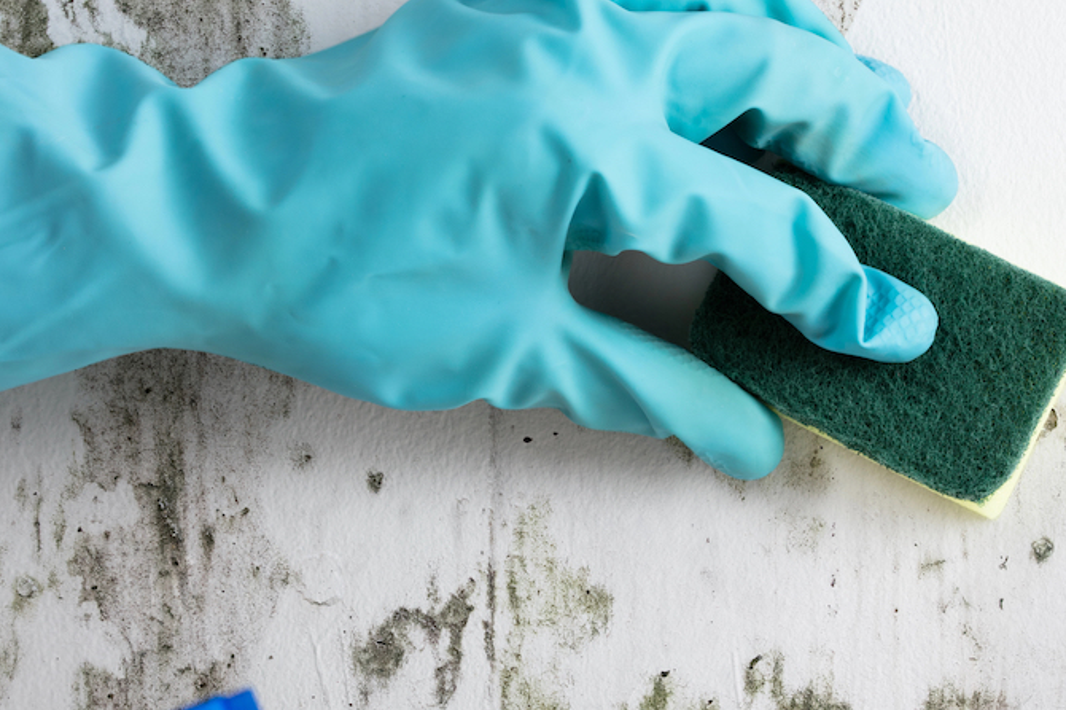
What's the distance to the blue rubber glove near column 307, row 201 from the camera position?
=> roughly 308 mm
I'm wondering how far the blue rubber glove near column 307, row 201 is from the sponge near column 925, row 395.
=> roughly 153 mm
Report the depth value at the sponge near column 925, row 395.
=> roughly 348 mm
